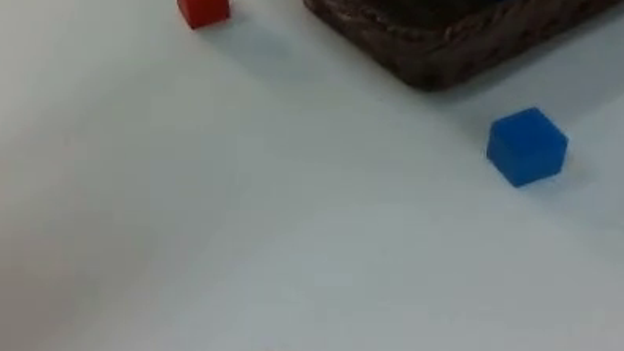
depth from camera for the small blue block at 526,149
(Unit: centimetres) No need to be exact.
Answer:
The camera is 52 centimetres from the small blue block at 526,149.
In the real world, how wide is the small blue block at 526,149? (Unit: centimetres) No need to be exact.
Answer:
I'd estimate 4 centimetres.
